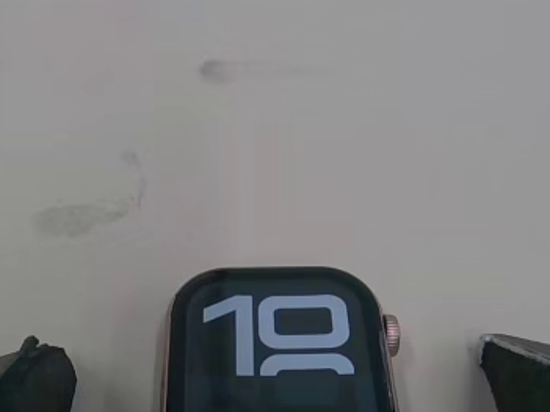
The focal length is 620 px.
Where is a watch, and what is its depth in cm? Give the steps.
Pixel: (278, 387)
Edge pixels: (163, 389), (394, 389)
Size in pixels = 394 - 163 = 231 px
Real size ≈ 3.5 cm
Distance = focal length × real size / size in pixels = 620 × 3.5 / 231 = 9.4 cm
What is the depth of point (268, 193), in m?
0.12
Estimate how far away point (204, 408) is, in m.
0.09
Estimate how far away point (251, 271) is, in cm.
10.6
